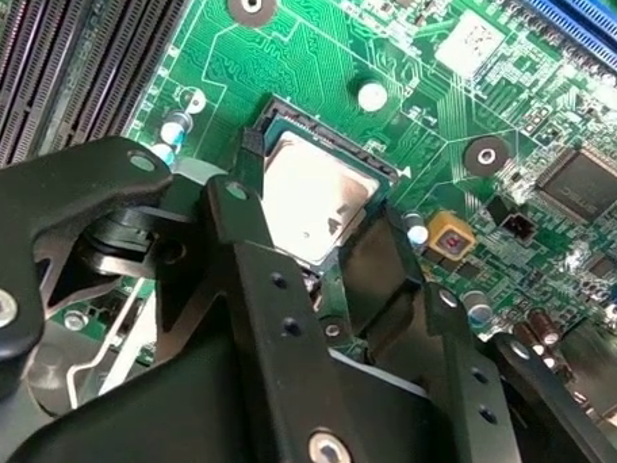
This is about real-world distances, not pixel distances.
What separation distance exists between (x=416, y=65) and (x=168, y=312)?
0.283 feet

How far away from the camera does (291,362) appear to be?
0.074 m

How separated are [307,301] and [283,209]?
67 millimetres

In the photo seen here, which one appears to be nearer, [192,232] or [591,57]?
[192,232]

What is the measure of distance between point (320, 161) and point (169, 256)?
0.055m

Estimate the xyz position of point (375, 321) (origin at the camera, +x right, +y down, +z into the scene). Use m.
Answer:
(0.016, 0.022, 0.129)

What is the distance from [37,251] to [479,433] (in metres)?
0.073

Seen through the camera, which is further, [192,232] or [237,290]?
[192,232]

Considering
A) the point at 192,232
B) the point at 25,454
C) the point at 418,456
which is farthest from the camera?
the point at 192,232

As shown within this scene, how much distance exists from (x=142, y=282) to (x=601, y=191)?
13.6 cm

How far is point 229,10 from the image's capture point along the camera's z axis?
0.129 meters

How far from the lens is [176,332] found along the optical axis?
0.331 ft

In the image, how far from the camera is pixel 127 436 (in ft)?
0.197

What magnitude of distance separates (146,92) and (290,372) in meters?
0.096

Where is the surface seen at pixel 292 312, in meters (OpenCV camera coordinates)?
(-0.003, 0.013, 0.083)

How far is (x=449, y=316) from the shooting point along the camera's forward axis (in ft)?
0.384

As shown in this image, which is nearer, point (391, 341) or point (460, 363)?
point (460, 363)

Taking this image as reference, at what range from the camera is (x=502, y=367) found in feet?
0.383

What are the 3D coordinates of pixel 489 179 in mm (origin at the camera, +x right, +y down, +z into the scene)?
(51, -15, 155)

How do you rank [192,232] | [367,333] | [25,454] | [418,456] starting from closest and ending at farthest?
[25,454] → [418,456] → [192,232] → [367,333]

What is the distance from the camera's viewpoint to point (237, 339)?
0.260ft

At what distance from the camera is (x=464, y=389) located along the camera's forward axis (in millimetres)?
92

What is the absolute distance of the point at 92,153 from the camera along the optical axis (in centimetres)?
9.9
